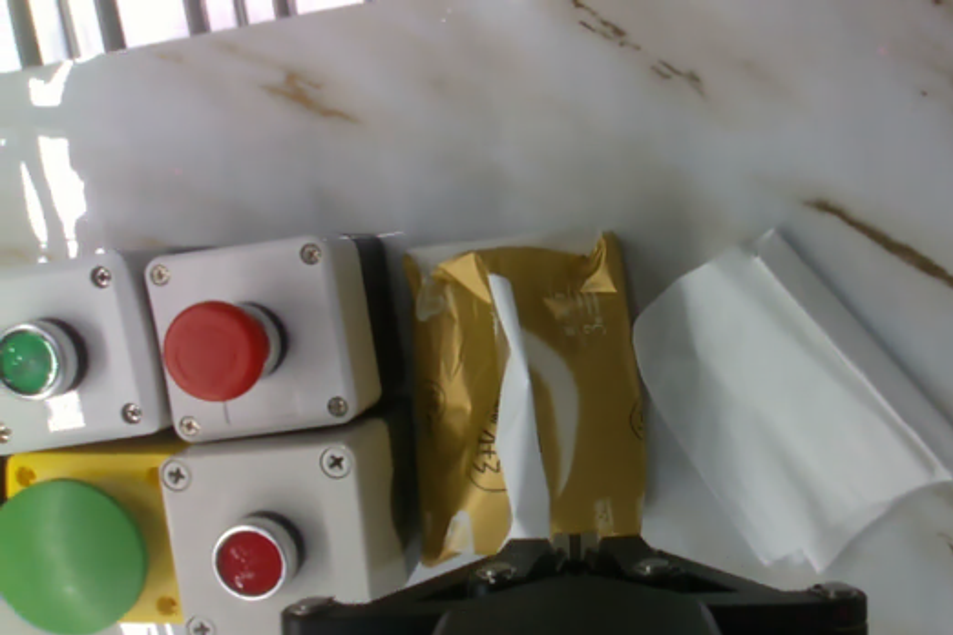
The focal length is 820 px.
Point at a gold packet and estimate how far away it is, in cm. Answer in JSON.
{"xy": [566, 274], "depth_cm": 32.3}
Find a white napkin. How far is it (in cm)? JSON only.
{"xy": [809, 429], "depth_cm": 35.8}
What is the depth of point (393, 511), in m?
0.330
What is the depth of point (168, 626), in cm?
39.3
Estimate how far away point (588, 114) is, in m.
0.357
